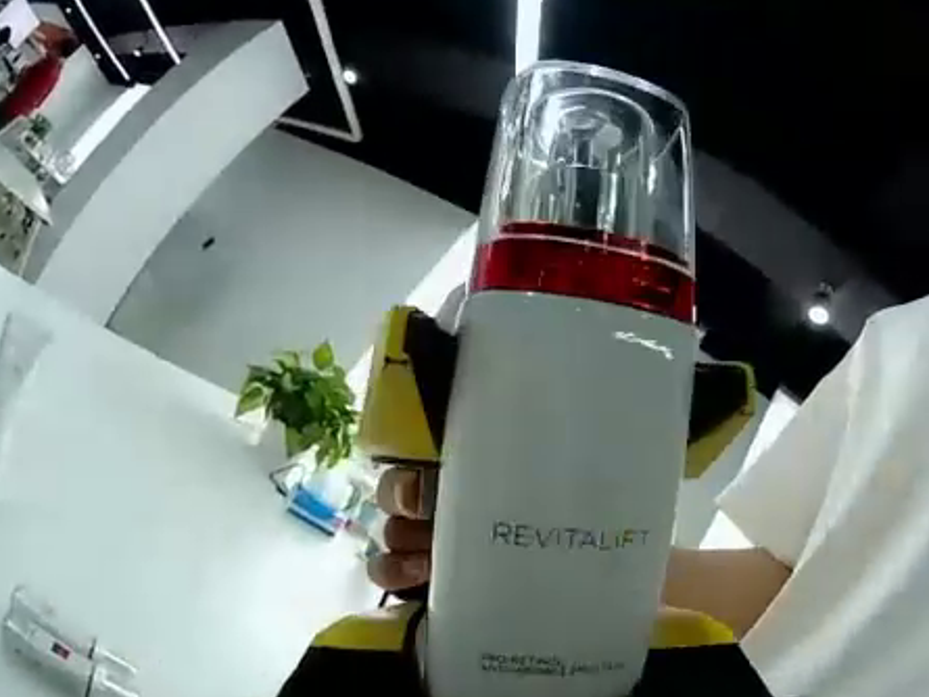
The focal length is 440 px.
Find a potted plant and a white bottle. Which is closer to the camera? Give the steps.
Potted plant: pixel (301, 397), depth ≈ 105.6 cm
White bottle: pixel (562, 470), depth ≈ 6.3 cm
Depths: 6.3 < 105.6
Answer: white bottle
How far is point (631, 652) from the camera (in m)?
0.071
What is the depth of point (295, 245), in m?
2.689
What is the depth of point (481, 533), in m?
0.065
